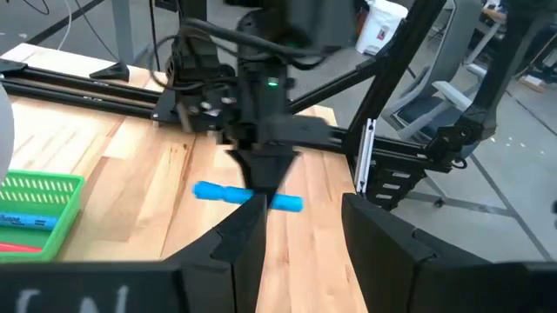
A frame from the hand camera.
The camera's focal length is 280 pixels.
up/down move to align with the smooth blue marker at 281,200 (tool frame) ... down 4 in
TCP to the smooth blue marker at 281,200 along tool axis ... 7 in
